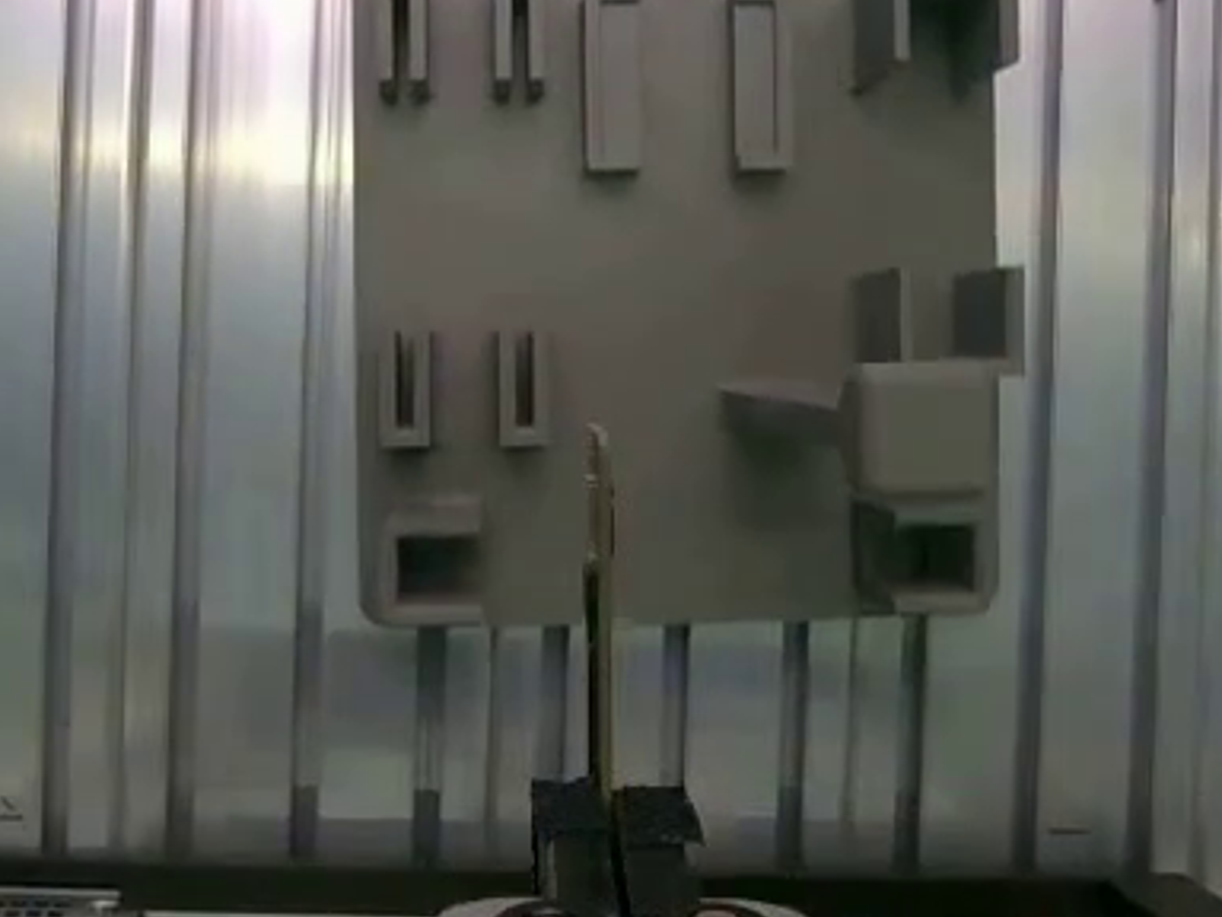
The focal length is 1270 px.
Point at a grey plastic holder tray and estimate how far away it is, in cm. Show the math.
Pixel: (676, 208)
Opposite edges: (358, 284), (1019, 284)
Apparent size = 1019 - 358 = 661 px
Real size ≈ 20.1 cm
Distance from the camera = focal length · real size / apparent size = 1270 · 20.1 / 661 = 38.6 cm
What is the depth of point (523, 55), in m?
0.395
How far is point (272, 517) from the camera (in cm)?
40.6
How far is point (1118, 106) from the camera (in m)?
0.421
